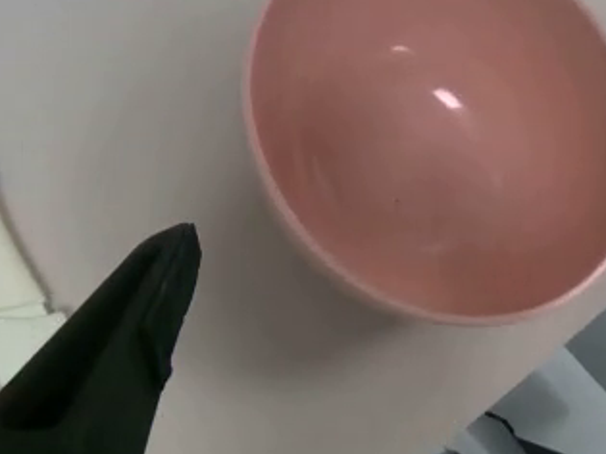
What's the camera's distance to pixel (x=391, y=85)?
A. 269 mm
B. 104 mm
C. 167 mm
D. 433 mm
A.
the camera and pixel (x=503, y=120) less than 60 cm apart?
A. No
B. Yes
B.
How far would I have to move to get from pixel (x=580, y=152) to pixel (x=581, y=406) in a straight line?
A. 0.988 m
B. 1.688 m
A.
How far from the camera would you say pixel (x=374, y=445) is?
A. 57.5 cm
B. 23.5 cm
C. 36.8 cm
B.
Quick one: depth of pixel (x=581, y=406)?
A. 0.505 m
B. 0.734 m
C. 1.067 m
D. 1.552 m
C.
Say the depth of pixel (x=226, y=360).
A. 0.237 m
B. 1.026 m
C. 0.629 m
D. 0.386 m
A.
